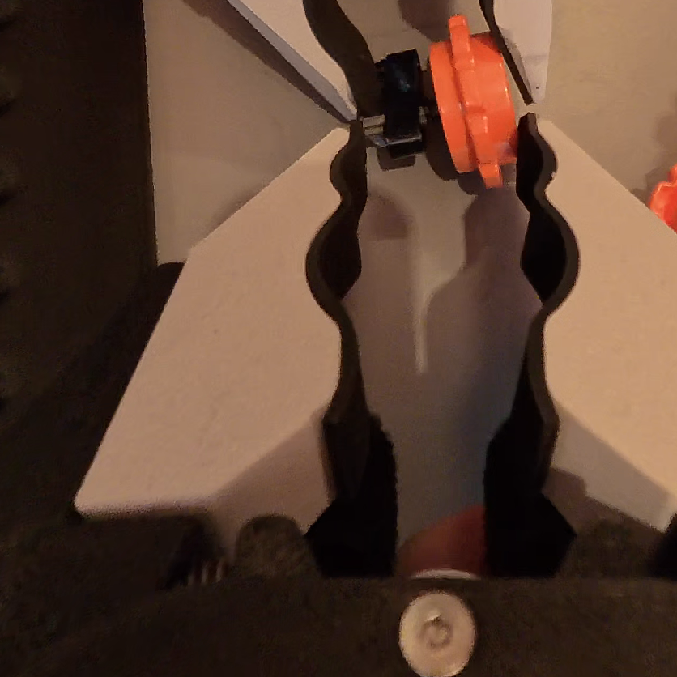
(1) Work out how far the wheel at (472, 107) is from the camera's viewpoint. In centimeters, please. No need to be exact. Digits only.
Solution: 12
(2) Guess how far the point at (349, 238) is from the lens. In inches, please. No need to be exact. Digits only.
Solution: 5
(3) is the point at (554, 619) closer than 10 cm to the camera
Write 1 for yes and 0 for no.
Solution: 1
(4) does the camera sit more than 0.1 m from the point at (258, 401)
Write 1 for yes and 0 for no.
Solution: 0
